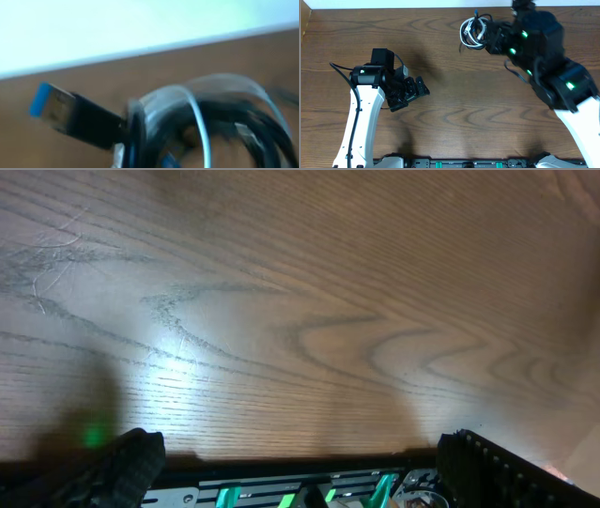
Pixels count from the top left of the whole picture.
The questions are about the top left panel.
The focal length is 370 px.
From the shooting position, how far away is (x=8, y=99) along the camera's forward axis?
859 mm

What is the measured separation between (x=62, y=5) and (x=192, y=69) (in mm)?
259

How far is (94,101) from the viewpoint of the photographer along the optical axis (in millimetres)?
725

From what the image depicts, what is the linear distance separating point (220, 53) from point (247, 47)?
0.149ft

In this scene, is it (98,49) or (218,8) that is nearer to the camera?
(218,8)

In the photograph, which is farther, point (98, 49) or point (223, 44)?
point (98, 49)

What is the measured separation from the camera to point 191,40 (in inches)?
26.44

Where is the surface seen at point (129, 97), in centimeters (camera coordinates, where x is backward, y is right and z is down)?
(-68.7, -4.0, 2.5)

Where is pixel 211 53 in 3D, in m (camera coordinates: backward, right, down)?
(-0.654, 0.106, -0.053)

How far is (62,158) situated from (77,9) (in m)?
0.279

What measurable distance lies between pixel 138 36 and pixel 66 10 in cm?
14.2

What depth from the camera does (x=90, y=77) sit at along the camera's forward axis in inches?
30.19

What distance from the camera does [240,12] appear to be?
0.598 m

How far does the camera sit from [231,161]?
534 mm

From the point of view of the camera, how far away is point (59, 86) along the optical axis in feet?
2.621

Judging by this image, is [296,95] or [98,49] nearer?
[296,95]

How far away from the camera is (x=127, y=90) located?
2.288 ft
